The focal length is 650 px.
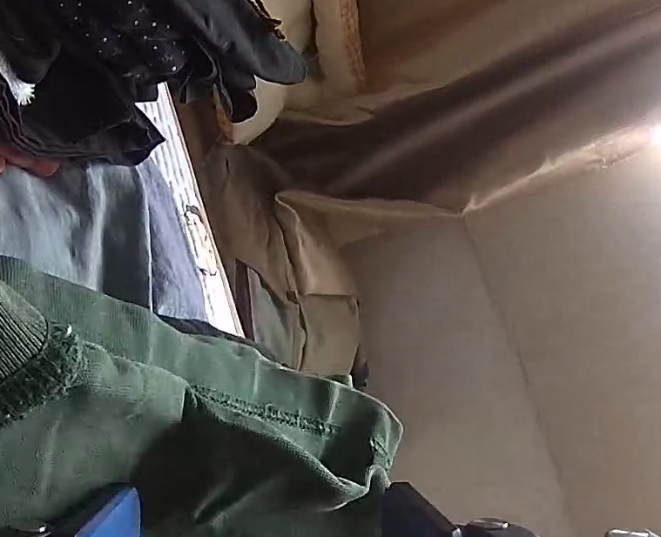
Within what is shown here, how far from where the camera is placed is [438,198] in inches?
37.48

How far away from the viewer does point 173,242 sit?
36.3 centimetres

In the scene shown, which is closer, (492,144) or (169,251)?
(169,251)

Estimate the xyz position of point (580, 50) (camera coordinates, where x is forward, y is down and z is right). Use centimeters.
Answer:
(94.0, -34.9, 40.0)

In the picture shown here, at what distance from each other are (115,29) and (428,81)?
2.606 ft

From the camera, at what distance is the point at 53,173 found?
312 millimetres

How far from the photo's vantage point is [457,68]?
38.36 inches

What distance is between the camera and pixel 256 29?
0.31 m

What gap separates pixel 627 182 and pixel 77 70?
0.91 m

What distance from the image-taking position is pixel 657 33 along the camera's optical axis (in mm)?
893

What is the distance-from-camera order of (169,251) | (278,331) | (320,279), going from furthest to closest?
1. (320,279)
2. (278,331)
3. (169,251)

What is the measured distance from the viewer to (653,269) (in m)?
0.94

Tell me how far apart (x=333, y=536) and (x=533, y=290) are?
0.89 meters

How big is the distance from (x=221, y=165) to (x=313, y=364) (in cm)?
30.4

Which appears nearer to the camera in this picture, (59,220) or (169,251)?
(59,220)

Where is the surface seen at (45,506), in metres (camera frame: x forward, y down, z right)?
(0.118, 0.048, -0.058)

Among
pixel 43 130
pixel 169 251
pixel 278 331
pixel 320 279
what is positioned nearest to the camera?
pixel 43 130

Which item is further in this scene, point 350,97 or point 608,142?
point 350,97

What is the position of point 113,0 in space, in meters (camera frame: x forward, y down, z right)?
(0.233, -0.109, -0.082)

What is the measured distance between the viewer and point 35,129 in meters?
0.28

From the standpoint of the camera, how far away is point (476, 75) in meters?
0.98

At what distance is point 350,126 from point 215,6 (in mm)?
790

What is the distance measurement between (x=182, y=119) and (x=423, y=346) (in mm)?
534
